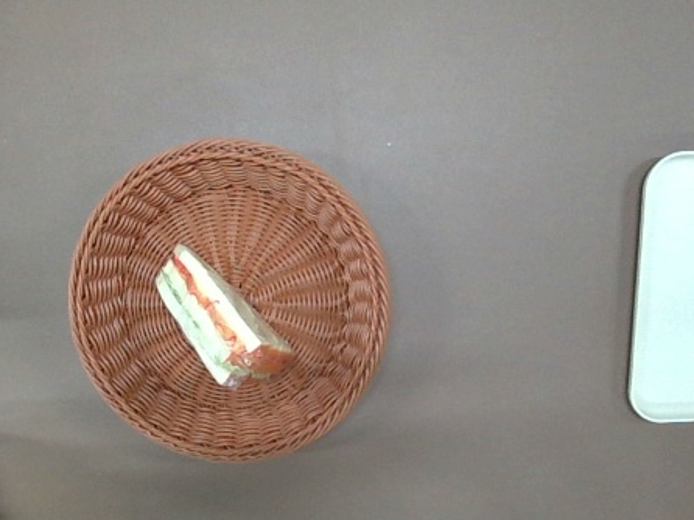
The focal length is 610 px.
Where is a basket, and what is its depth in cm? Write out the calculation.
Pixel: (119, 221)
Endpoints: (104, 200), (356, 401)
Apparent size = √((356 − 104)² + (401 − 200)²) = 322 px
Actual size ≈ 29.1 cm
Depth = focal length × actual size ÷ apparent size = 610 × 29.1 ÷ 322 = 55.1 cm
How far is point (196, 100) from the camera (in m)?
0.57
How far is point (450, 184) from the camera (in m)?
0.58
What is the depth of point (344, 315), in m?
0.59
